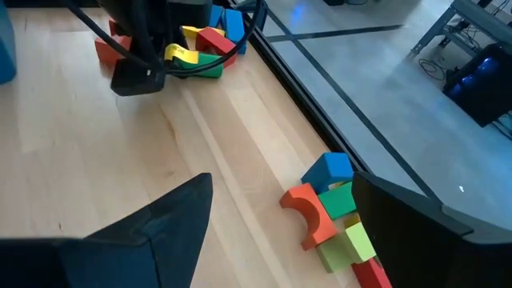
Horizontal side of the fingertips where the orange arch @ [308, 212] appears: right
The gripper is, relative to the blue block @ [328, 170] in this image, on the left.
